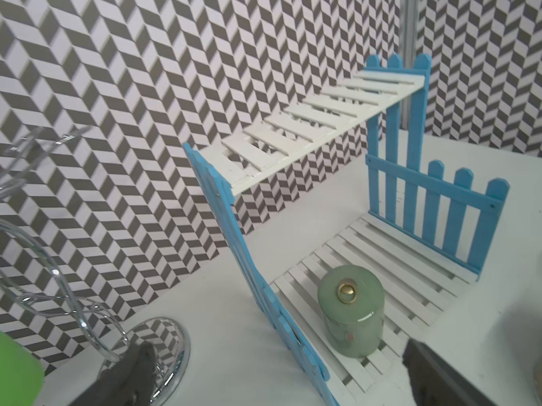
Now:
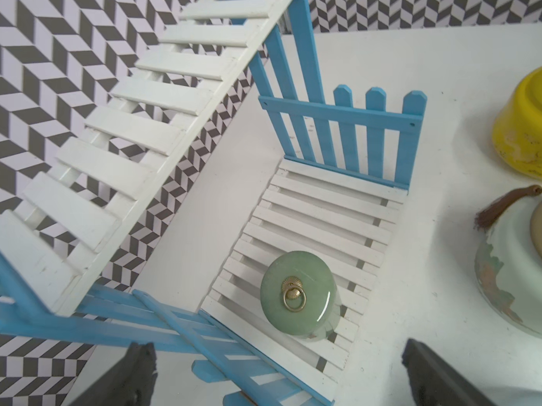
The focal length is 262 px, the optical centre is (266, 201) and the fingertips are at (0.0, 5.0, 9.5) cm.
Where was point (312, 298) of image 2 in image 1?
[361, 299]
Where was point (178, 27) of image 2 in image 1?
[333, 88]
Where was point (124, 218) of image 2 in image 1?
[279, 161]
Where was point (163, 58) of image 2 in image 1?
[320, 100]
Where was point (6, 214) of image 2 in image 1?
[211, 146]
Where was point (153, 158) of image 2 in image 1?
[303, 141]
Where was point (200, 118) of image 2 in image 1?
[337, 131]
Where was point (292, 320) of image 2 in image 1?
[339, 309]
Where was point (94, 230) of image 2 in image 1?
[261, 161]
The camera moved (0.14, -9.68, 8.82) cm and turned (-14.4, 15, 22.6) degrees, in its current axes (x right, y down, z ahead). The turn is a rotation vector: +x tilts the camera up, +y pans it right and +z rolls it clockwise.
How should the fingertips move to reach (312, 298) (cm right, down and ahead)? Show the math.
Same point in image 1: (361, 299)
Lens distortion: small
Corrected for the turn = (361, 299) rotated by (14.4, -15, -22.6) degrees = (302, 200)
Shift in y = 200 - 298 = -98 px
Pixels from centre = 200 - 201 = -1 px
Depth = (focal length · move down - pixels from centre · move ahead) / shift = (262 · (-9.68) - (-1) · 8.82) / (-98) = (-2536.16 - (-8.82)) / (-98) = -2527.34 / (-98) = 25.8 cm
Right of the camera ≈ 4.4 cm
Down from the camera ≈ 8.9 cm
Offset = (right, down, depth) - fingertips = (4.4, 8.9, 25.8) - (0.0, 5.0, 9.5) = (4.4, 3.9, 16.3) cm
Between the fingers? no
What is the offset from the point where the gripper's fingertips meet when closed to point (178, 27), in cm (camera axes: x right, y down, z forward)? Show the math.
Same point in image 1: (333, 88)
Lens distortion: small
Corrected for the turn = (333, 88) rotated by (14.4, -15, -22.6) degrees = (200, -5)
Shift in y = -5 - 27 = -32 px
Pixels from centre = -5 - 201 = -206 px
Depth = (focal length · move down - pixels from centre · move ahead) / shift = (262 · (-9.68) - (-206) · 8.82) / (-32) = (-2536.16 - (-1816.92)) / (-32) = -719.24 / (-32) = 22.5 cm
Right of the camera ≈ -7.7 cm
Down from the camera ≈ -14.2 cm
Offset = (right, down, depth) - fingertips = (-7.7, -14.2, 22.5) - (0.0, 5.0, 9.5) = (-7.7, -19.2, 13.0) cm
Between the fingers? no
